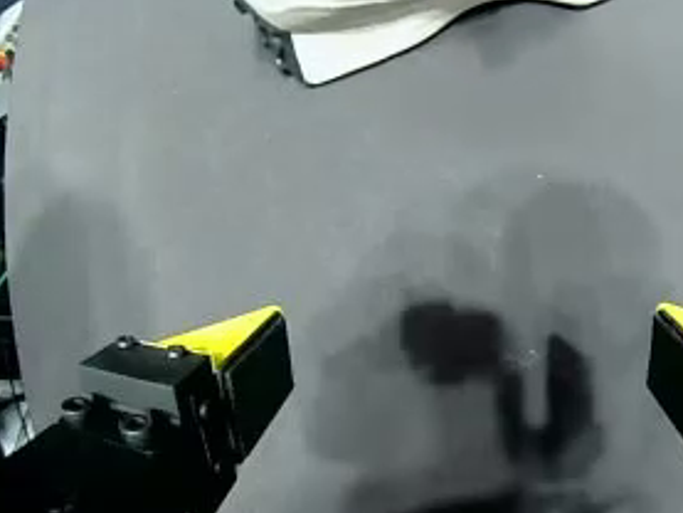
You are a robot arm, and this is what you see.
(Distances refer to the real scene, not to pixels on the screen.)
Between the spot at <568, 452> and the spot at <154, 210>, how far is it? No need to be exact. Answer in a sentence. I get 25cm.
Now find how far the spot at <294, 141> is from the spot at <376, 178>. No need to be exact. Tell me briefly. 5cm or so.
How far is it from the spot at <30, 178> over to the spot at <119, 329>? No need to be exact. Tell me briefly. Close to 13cm.
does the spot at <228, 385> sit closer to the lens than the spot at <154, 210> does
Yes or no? yes
